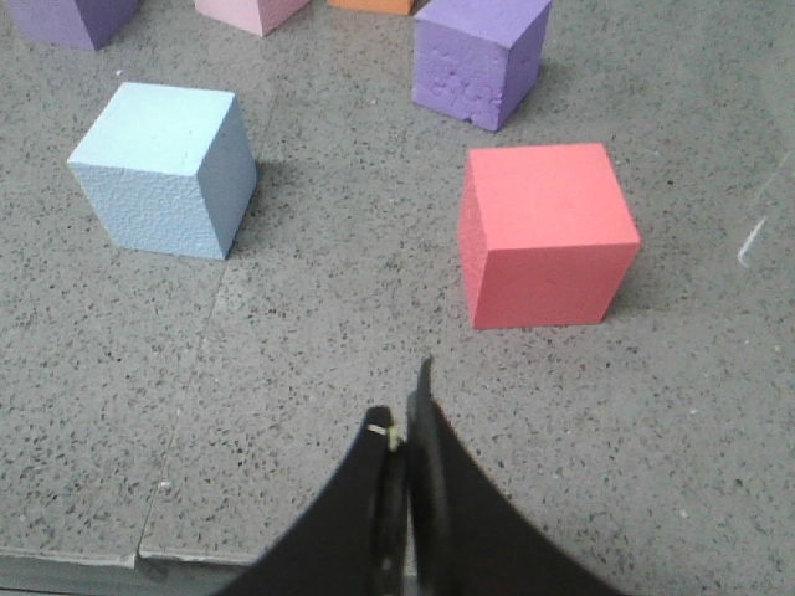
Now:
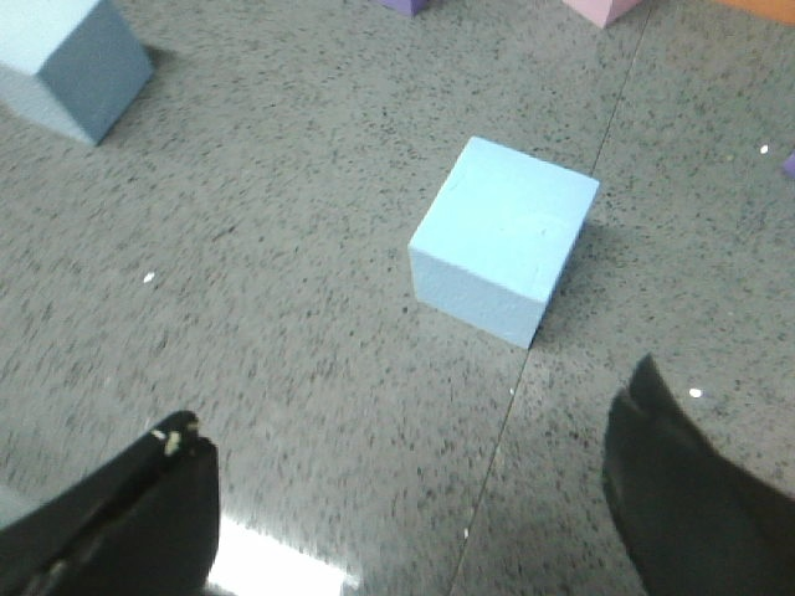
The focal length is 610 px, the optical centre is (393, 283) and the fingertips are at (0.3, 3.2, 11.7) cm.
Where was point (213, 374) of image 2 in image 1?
out of view
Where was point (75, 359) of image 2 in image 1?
out of view
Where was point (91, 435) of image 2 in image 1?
out of view
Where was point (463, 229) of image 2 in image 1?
[118, 141]
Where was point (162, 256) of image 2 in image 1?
out of view
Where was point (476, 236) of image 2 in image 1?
[130, 144]
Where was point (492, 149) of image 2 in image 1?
[142, 87]
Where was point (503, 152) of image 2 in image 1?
[152, 87]
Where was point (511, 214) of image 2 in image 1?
[161, 125]
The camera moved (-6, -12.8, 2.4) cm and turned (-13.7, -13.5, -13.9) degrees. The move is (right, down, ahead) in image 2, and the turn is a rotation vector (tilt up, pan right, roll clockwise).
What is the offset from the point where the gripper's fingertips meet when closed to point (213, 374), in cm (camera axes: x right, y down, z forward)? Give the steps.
Same point in image 1: out of view, so can't triangulate
Depth by eye ≈ 29.2 cm
Right of the camera = (x - centre x) · depth / focal length = (213 - 393) · 29.2 / 610 = -8.6 cm
Down from the camera = (y - centre y) · depth / focal length = (374 - 283) · 29.2 / 610 = 4.4 cm
From the fingertips = (right, down, depth) - fingertips = (-8.6, 4.4, 29.2) - (0.3, 3.2, 11.7) = (-8.9, 1.2, 17.5) cm
Would the fingertips close on that exact spot? no
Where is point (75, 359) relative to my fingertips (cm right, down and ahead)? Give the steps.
Same point in image 1: out of view, so can't triangulate
Depth by eye ≈ 30.1 cm
Right of the camera ≈ -15.5 cm
Down from the camera ≈ 3.7 cm
From the fingertips = (right, down, depth) - fingertips = (-15.5, 3.7, 30.1) - (0.3, 3.2, 11.7) = (-15.8, 0.5, 18.4) cm
Would the fingertips close on that exact spot? no
